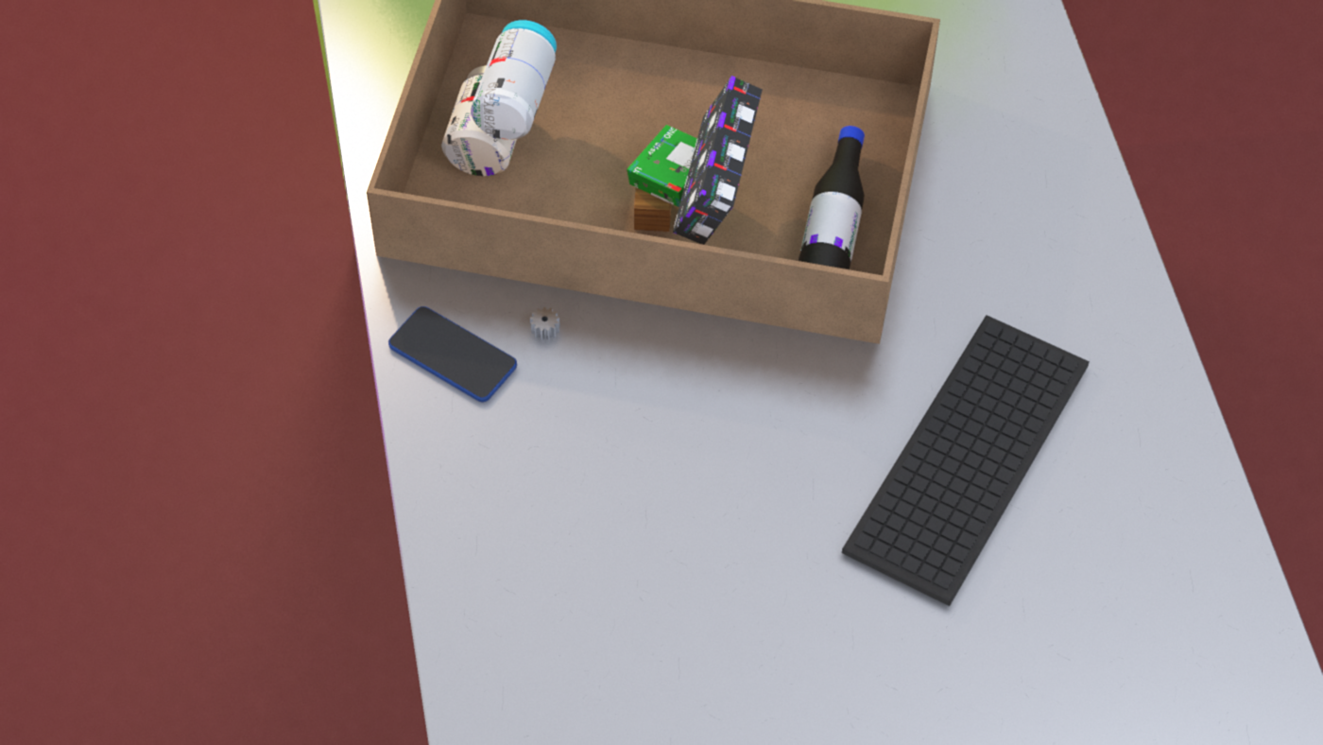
**Question:** From where this photo was taken, how far away is the bottle seen at (836, 206), in feet? No need to be exact.
**Answer:** 9

**Question:** For this image, is the point at (439, 724) less than 14 feet away from the camera?
**Answer:** Yes.

**Question:** Estimate the camera's range to the gear seen at (544, 323). In feet, please. No need to be exact.
**Answer:** 9

**Question:** How far off is the gear seen at (544, 323) from the jar seen at (514, 80), in feet? No need to be exact.
**Answer:** 1

**Question:** Could you tell me how far apart the box seen at (717, 161) and the point at (439, 724) really are, in feet? No need to be exact.
**Answer:** 2

**Question:** Tell me the distance between the camera and the box seen at (717, 161). In feet, please. No need to be exact.
**Answer:** 9

**Question:** How much farther away does the point at (97, 246) sit than the point at (848, 32), in feet? No need to be exact.
**Answer:** 3

**Question:** Along the viewing direction, how far away is the jar seen at (514, 80), in feet? No need to be exact.
**Answer:** 9

